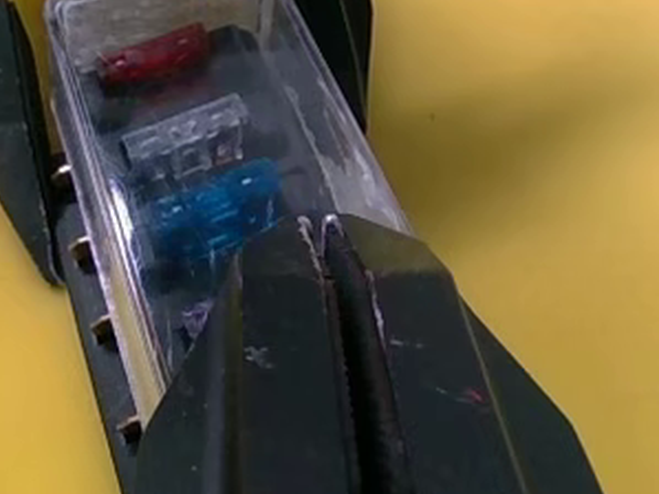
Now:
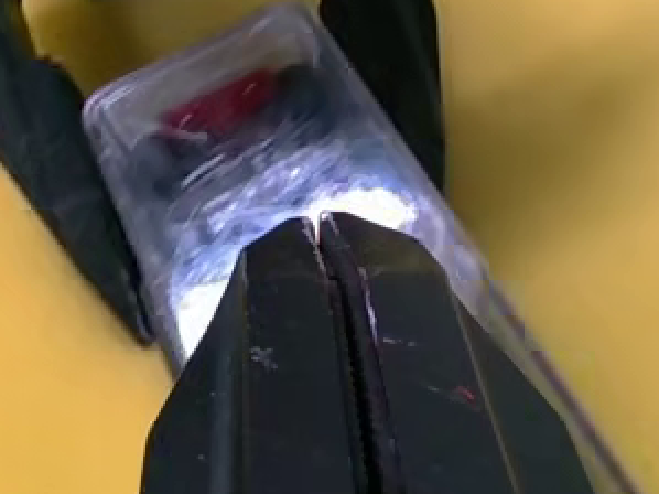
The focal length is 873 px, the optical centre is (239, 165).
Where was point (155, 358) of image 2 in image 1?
[64, 298]
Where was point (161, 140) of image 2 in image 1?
[95, 88]
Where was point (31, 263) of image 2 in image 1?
out of view
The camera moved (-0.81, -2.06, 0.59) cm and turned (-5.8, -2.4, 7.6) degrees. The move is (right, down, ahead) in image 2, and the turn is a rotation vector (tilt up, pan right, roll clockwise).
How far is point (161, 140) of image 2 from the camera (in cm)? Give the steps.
Same point in image 1: (95, 88)
Lens distortion: small
With the camera's turn undone = (95, 88) rotated by (5.8, 2.4, -7.6) degrees = (116, 16)
Disparity in y = 16 − 140 = -124 px
Pixels from centre = 16 − 165 = -149 px
Depth = (focal length × move down − pixels from centre × move ahead) / disparity = (873 × (-2.06) − (-149) × 0.59) / (-124) = (-1798.38 − (-87.91)) / (-124) = -1710.47 / (-124) = 13.8 cm
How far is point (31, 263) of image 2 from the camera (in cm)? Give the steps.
Same point in image 1: out of view, so can't triangulate
Depth by eye ≈ 16.3 cm
